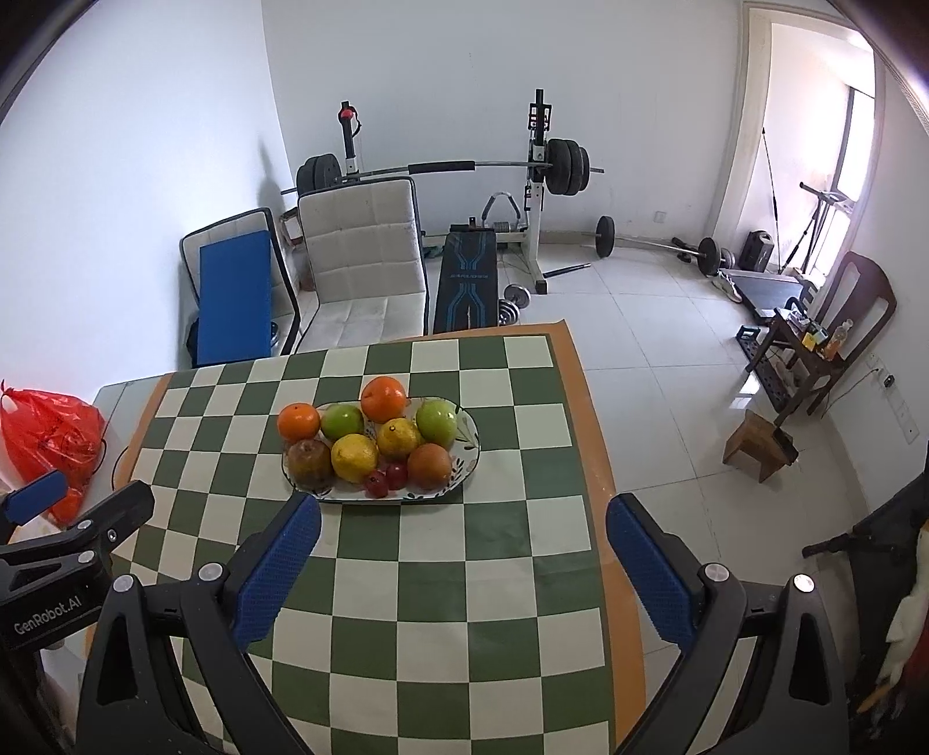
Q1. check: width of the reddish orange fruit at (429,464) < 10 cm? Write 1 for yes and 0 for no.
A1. 1

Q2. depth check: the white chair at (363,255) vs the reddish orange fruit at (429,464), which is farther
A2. the white chair

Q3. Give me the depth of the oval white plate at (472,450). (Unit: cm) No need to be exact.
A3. about 46 cm

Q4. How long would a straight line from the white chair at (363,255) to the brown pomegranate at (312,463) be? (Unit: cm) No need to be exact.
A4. about 90 cm

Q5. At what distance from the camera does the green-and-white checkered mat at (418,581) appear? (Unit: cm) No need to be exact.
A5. about 38 cm

